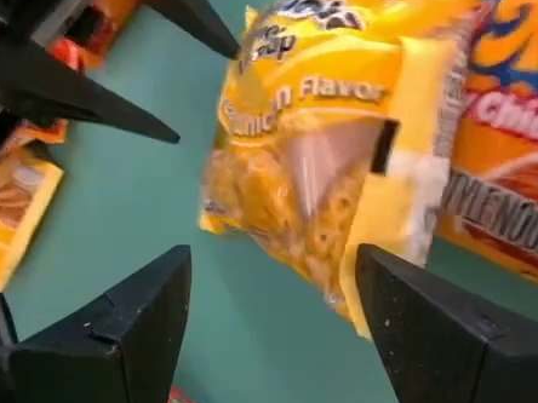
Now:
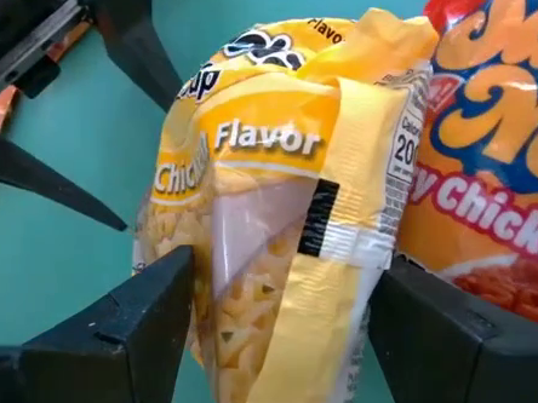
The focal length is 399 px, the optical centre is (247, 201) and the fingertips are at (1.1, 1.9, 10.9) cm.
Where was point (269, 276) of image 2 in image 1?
[346, 194]
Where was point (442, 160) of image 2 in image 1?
[480, 79]
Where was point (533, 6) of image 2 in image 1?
out of view
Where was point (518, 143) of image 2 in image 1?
out of view
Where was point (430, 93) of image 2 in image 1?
[469, 31]
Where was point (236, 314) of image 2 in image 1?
[326, 221]
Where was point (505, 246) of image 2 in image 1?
out of view
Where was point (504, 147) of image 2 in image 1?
[535, 57]
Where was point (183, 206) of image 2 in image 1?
[260, 147]
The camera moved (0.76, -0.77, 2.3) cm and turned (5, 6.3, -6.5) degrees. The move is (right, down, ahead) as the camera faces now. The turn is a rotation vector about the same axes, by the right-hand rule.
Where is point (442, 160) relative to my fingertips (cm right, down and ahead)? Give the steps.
Match in image 1: (480, 79)
Lens distortion: small
Without the rotation = (480, 79) rotated by (-5, -6.3, 6.5) degrees = (430, 144)
Shift in y = 144 - 160 = -16 px
Pixels from centre = 144 - 201 = -57 px
Depth = (focal length * move down - pixels from centre * move ahead) / shift = (399 * (-0.77) - (-57) * 2.3) / (-16) = (-307.23 - (-131.1)) / (-16) = -176.13 / (-16) = 11.0 cm
Right of the camera = (x - centre x) * depth / focal length = (442 - 247) * 11.0 / 399 = 5.4 cm
Down from the camera = (y - centre y) * depth / focal length = (160 - 201) * 11.0 / 399 = -1.1 cm
Offset = (right, down, depth) - fingertips = (5.4, -1.1, 11.0) - (1.1, 1.9, 10.9) = (4.3, -3.0, 0.1) cm
Is that point where the fingertips would close? no
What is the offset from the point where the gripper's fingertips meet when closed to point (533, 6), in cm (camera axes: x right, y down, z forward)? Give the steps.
Match in image 1: out of view, so can't triangulate
Depth by eye: about 9.5 cm
Right of the camera = (x - centre x) * depth / focal length = (533 - 247) * 9.5 / 399 = 6.8 cm
Down from the camera = (y - centre y) * depth / focal length = (6 - 201) * 9.5 / 399 = -4.6 cm
Offset = (right, down, depth) - fingertips = (6.8, -4.6, 9.5) - (1.1, 1.9, 10.9) = (5.7, -6.5, -1.4) cm
Is that point where the fingertips would close? no
